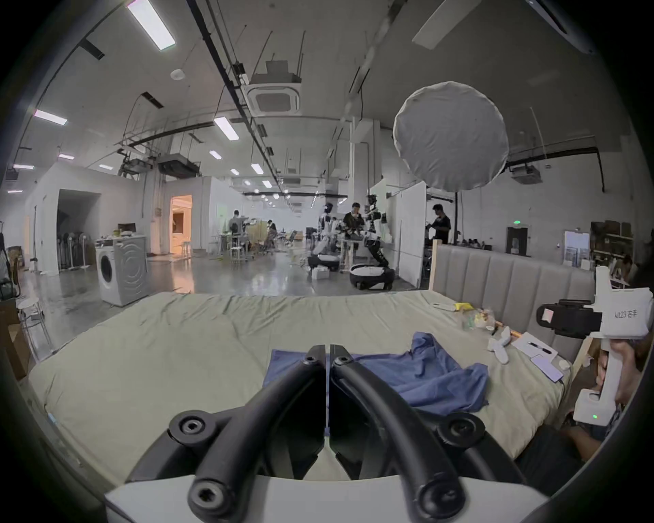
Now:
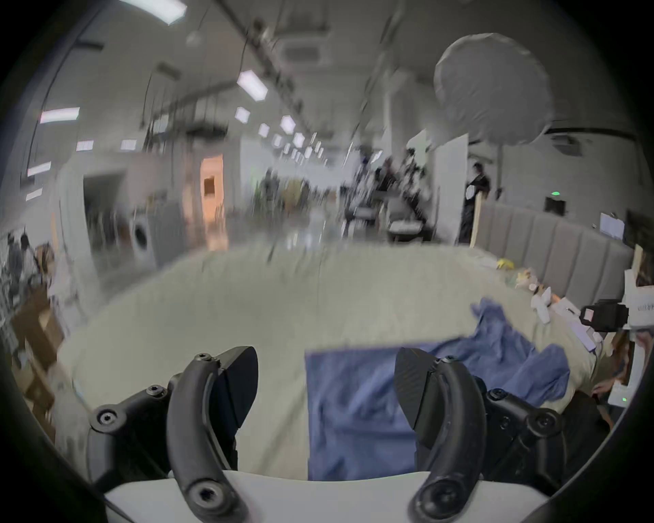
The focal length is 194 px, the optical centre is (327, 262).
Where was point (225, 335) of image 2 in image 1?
[180, 388]
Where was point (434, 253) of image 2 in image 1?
[390, 301]
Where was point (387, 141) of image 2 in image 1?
[351, 188]
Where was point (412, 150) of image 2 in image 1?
[374, 197]
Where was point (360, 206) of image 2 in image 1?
[324, 251]
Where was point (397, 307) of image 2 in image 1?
hidden
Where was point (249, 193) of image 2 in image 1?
[216, 233]
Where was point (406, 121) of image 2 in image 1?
[369, 168]
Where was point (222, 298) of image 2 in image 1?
[178, 350]
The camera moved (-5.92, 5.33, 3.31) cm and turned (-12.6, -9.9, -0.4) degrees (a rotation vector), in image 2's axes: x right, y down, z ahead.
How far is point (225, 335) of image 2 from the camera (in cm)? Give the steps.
Match in image 1: (180, 388)
Lens distortion: too large to triangulate
Estimated depth ≈ 43.5 cm
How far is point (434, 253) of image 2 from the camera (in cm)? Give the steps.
Match in image 1: (390, 301)
Lens distortion: too large to triangulate
Estimated depth ≈ 99.9 cm
